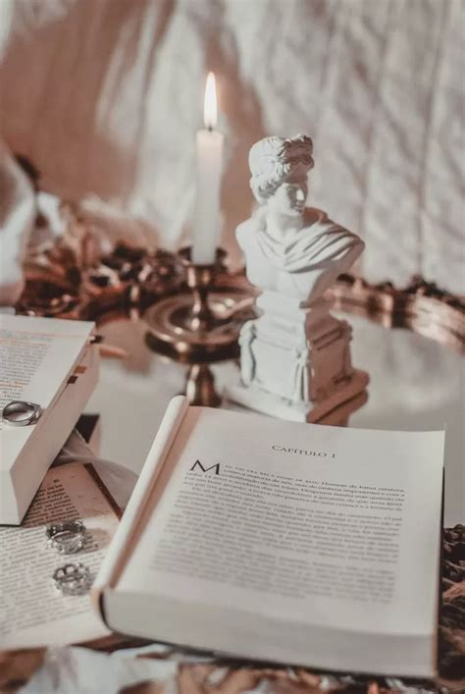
### In the actual world, the white plaster bust seen at (291, 225) is how far from the white candle seen at (207, 181)?
(1) 4.4 inches
(2) 2.2 inches
(1) 4.4 inches

### Figure out whether the brass candlestick holder or the white plaster bust seen at (291, 225) is nearer the camera.
(1) the brass candlestick holder
(2) the white plaster bust
(2) the white plaster bust

### Measure the width of the open book seen at (283, 543) from the image.
(1) 6.4 inches
(2) 15.9 inches
(3) 10.1 inches
(1) 6.4 inches

### To grasp the statue pedestal, what opening width is needed?
(1) 6.6 inches
(2) 9.6 inches
(3) 3.2 inches
(4) 4.6 inches
(3) 3.2 inches

### Is the statue pedestal nearer to the camera than the open book seen at (283, 543), or the other way round?
(1) the open book
(2) the statue pedestal
(1) the open book

### How long is the white candle from one end to the other?
(1) 2.9 inches
(2) 4.9 inches
(3) 8.4 inches
(2) 4.9 inches

### Give me the longest visible dimension of the brass candlestick holder.
(1) 1.8 inches
(2) 3.2 inches
(2) 3.2 inches

